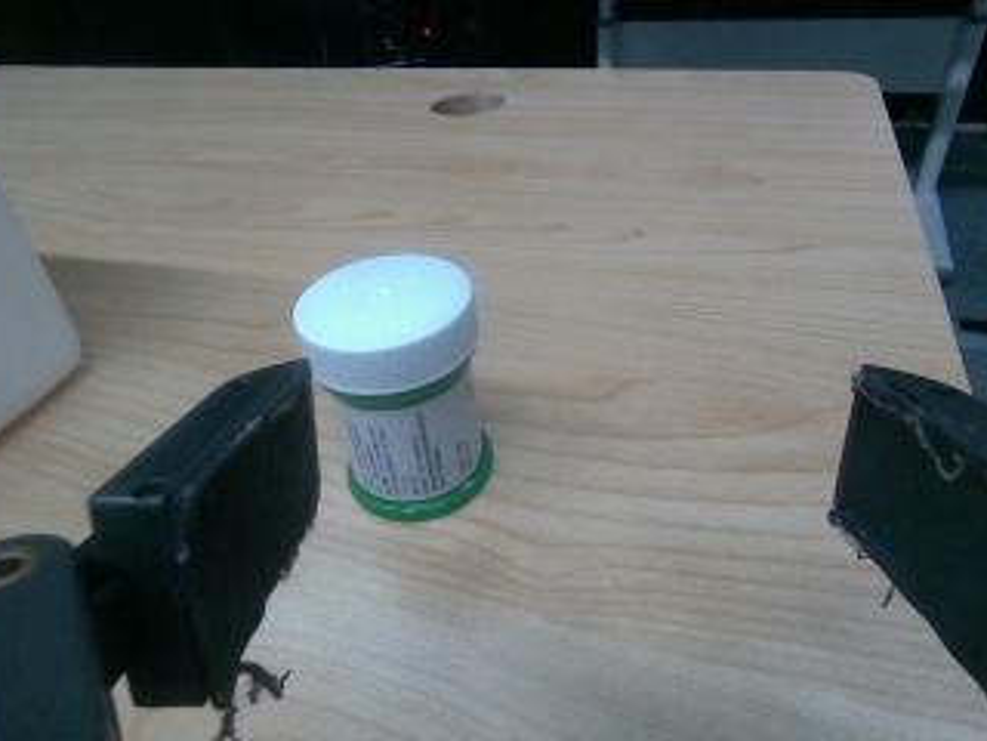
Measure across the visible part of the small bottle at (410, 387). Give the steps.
Physical span ≈ 6.5 cm
Edges: (368, 261), (451, 510)
Span in the image = sqrt((451 - 368)^2 + (510 - 261)^2) = 262 px
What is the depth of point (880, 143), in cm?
33.6
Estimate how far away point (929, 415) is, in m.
0.077
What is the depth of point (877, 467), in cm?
8.5
